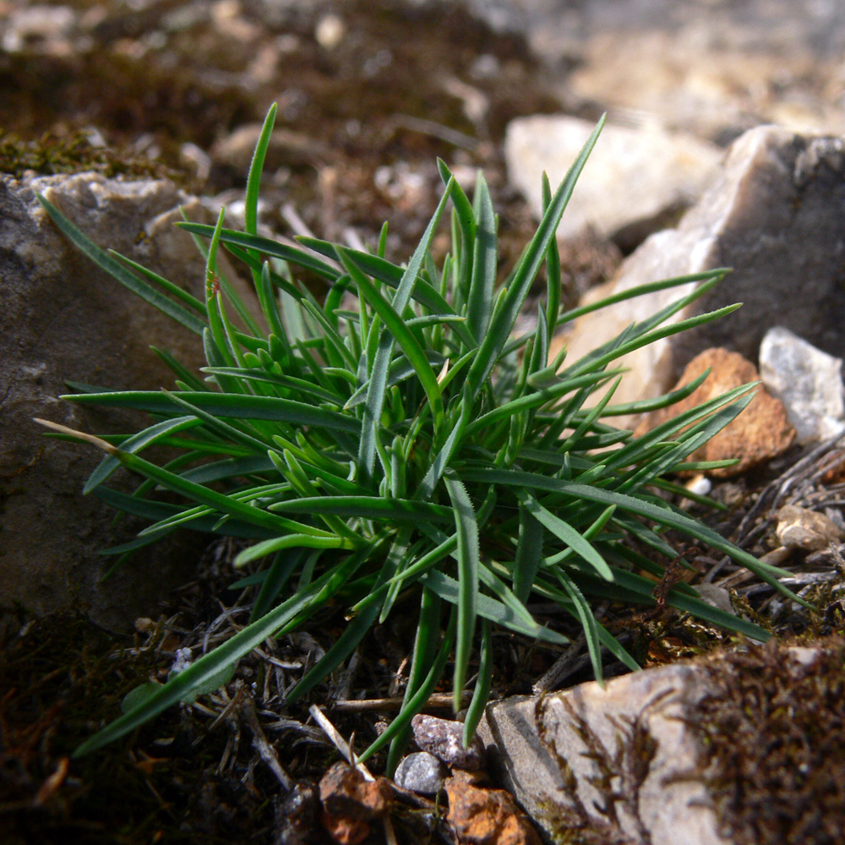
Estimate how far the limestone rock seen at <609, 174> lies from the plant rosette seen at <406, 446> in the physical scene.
About 14 cm apart.

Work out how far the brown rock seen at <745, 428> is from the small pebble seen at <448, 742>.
That's roughly 8 cm.

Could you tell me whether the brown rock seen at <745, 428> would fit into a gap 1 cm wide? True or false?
false

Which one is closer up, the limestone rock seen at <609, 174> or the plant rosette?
The closer one is the plant rosette.

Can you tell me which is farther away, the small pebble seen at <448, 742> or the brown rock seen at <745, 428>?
My answer is the brown rock.

